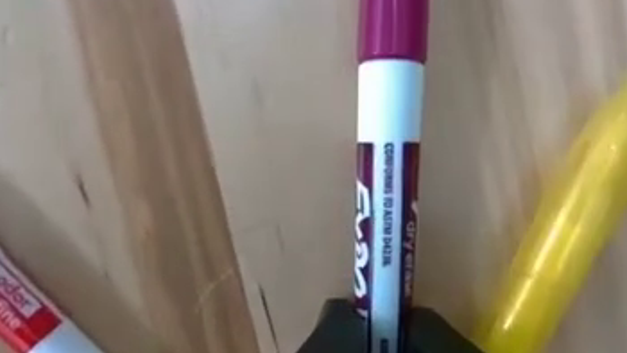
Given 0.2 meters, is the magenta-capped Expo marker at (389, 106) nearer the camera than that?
Yes

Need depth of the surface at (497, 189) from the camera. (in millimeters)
About 106 millimeters

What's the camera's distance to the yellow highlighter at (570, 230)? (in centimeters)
About 10.1 centimeters

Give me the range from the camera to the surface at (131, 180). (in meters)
About 0.105 meters

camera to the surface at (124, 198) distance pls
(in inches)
About 4.2 inches

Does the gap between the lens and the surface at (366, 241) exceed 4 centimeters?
Yes

